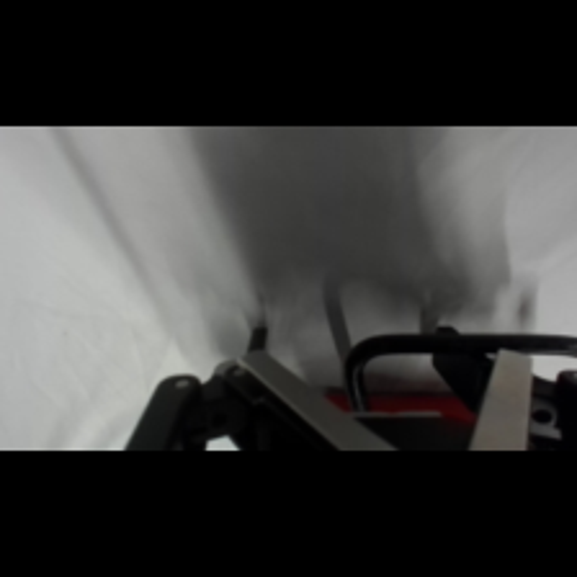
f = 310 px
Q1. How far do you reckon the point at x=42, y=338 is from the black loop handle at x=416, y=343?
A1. About 7.8 inches.

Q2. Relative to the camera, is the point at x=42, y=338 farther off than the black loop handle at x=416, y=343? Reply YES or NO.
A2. YES.

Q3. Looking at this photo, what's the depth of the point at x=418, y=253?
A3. About 5.7 inches.

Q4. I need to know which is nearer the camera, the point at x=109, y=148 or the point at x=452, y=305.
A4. The point at x=109, y=148.

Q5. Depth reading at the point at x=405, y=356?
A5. About 6.6 inches.

